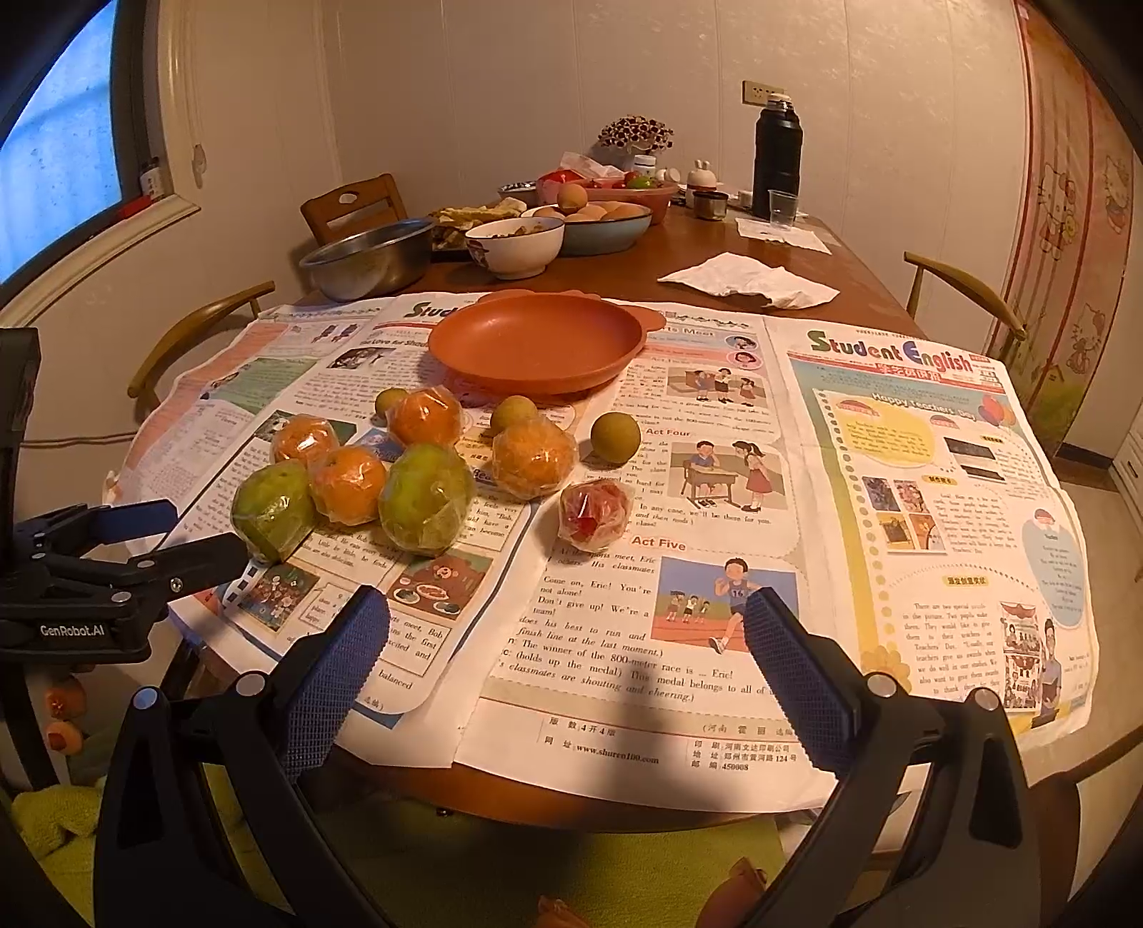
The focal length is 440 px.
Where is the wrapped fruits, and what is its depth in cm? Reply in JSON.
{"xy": [425, 500], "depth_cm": 17.2}
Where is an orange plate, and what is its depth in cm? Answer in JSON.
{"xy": [536, 343], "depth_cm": 32.0}
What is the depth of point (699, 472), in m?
0.22
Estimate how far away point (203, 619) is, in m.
0.16
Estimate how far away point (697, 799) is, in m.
0.11
